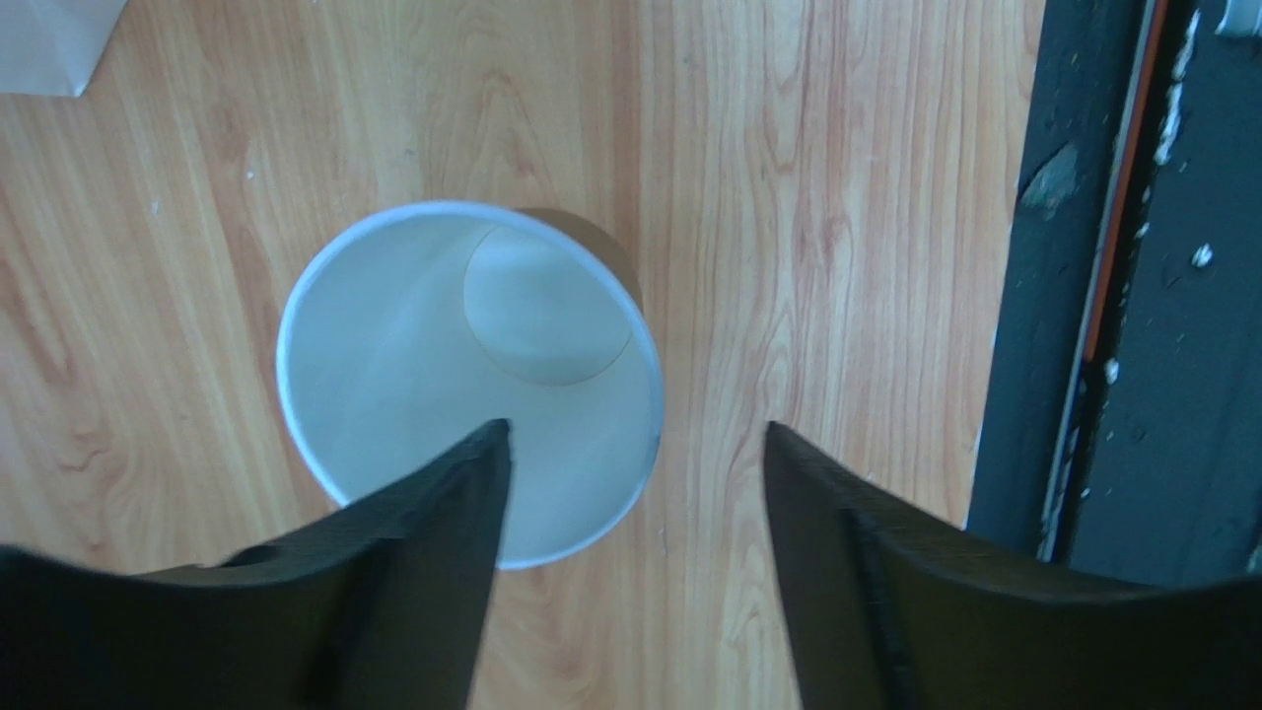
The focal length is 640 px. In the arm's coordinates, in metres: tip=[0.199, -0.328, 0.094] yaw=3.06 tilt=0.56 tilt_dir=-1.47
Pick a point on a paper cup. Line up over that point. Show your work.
Paper cup: at (461, 321)
Going straight down, the gripper lands at: (636, 442)
Gap right in the image: about -0.071 m
Gap up in the image: about 0.006 m
Image right, in the arm's axes = (cos(yaw), sin(yaw)) = (cos(3.06), sin(3.06)) = (-0.997, 0.082)
Image up, in the arm's axes = (-sin(yaw), cos(yaw)) = (-0.082, -0.997)
Move = gap right * image right + gap up * image up = -0.071 * (-0.997, 0.082) + 0.006 * (-0.082, -0.997) = (0.070, -0.012) m
New position = tip + move = (0.199, -0.328) + (0.070, -0.012) = (0.269, -0.340) m
Length of the move = sqrt(0.070^2 + (-0.012)^2) = 0.071 m
Lined up before moving (within 0.02 m)? 0.071 >= 0.02, so no
